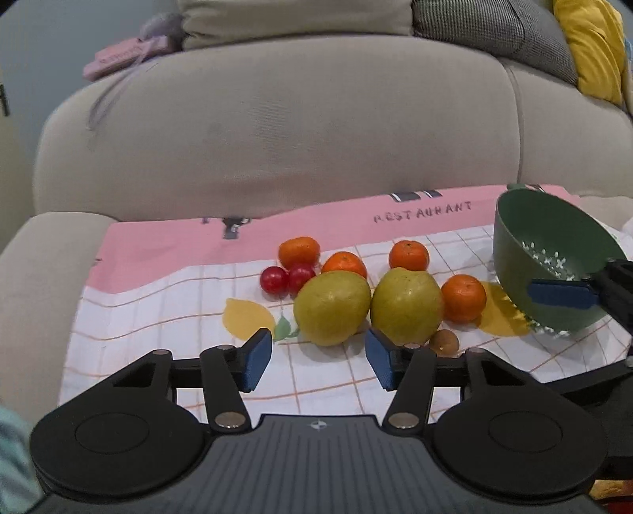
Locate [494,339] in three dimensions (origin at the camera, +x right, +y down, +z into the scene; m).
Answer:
(0.172, 0.074, 0.245)

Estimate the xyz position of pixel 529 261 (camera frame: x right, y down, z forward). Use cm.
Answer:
(18.4, -0.2, 20.9)

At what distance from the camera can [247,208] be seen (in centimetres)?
43.9

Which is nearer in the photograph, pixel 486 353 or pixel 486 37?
pixel 486 353

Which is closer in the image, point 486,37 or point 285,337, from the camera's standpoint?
point 285,337

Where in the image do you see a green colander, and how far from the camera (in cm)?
(550,260), 31.5 cm

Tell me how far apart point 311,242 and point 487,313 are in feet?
0.666

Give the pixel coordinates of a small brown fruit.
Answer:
(444, 342)

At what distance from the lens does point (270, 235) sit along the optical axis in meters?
0.374

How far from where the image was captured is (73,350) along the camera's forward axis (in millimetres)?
244

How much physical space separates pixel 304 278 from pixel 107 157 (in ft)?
1.277

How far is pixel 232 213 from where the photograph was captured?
0.440m

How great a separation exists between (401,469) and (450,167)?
1.654 feet

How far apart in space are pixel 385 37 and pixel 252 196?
1.191ft

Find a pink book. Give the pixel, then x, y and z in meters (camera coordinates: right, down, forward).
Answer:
(126,59), at (-0.352, -0.376, 0.356)

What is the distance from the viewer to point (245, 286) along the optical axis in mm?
313

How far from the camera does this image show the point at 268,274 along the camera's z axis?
296 millimetres

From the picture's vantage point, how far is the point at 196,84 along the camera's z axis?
359 mm

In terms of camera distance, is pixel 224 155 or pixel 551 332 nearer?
pixel 551 332

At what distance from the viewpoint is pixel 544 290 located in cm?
16.1
